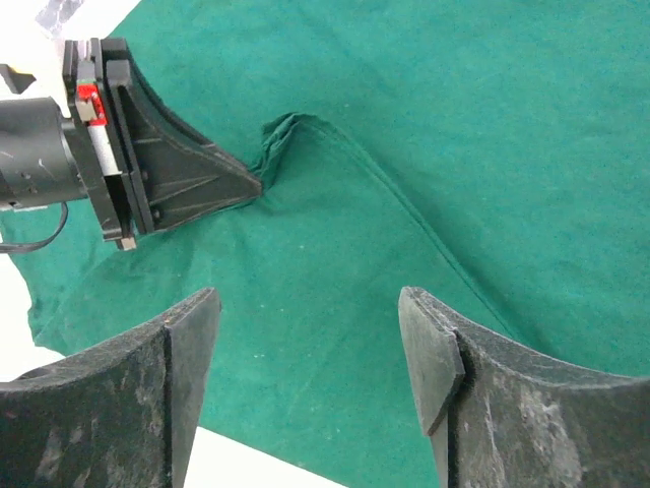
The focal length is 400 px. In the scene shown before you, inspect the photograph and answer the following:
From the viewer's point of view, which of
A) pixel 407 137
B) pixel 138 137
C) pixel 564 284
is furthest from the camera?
pixel 407 137

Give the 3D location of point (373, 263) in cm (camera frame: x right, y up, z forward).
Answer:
(3.4, -1.3, 29.0)

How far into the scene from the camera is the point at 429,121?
275 mm

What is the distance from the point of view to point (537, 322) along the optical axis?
0.832ft

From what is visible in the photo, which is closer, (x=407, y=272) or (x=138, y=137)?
(x=138, y=137)

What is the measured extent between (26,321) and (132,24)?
327mm

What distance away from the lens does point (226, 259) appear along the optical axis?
33.1 cm

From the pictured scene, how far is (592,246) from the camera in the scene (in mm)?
242

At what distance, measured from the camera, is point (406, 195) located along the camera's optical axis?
28.2cm

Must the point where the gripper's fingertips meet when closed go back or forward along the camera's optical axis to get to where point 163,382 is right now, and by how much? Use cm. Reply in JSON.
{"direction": "back", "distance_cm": 5.5}

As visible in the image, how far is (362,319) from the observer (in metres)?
0.29

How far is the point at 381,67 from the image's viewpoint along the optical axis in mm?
286

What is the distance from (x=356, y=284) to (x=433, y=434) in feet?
0.61

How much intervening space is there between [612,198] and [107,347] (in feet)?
0.89

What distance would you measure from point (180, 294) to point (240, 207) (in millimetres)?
96

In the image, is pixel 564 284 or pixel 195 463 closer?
pixel 564 284

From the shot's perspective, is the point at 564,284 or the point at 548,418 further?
the point at 564,284

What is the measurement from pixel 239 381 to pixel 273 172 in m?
0.17

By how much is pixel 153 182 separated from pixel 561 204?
0.25 metres

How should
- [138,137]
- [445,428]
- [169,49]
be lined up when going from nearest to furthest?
1. [445,428]
2. [138,137]
3. [169,49]

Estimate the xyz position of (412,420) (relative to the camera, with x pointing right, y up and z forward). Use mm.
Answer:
(57, -115, 261)

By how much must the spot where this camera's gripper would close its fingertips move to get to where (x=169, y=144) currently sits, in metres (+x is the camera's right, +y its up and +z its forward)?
(-0.081, 0.074, 0.073)

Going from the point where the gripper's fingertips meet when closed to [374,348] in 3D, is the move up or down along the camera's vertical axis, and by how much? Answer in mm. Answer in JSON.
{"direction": "down", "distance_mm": 55}

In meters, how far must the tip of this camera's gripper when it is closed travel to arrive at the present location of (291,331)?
0.17

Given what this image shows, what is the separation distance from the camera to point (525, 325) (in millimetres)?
256

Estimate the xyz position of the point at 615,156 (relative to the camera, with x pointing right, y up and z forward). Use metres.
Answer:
(0.174, 0.054, 0.237)

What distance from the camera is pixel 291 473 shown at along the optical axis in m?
0.32
